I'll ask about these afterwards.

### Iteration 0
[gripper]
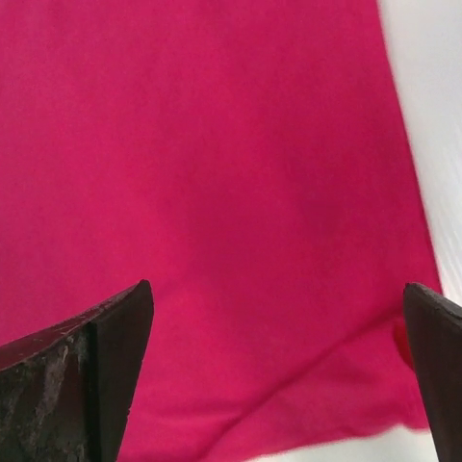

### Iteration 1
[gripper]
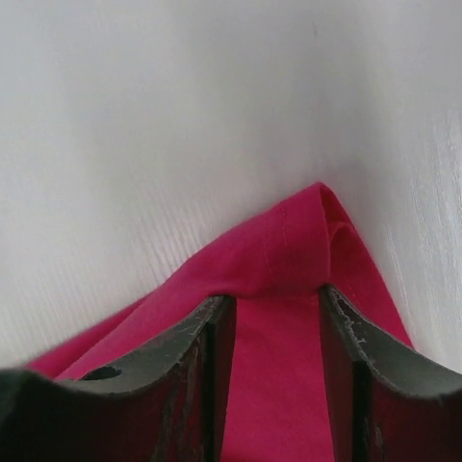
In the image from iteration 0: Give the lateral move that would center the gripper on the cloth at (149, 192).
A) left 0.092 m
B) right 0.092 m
A
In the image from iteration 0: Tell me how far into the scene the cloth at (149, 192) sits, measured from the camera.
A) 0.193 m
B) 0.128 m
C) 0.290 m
C
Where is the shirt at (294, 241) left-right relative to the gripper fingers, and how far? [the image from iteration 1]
right 0.006 m
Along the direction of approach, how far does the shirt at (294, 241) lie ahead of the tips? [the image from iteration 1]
0.011 m
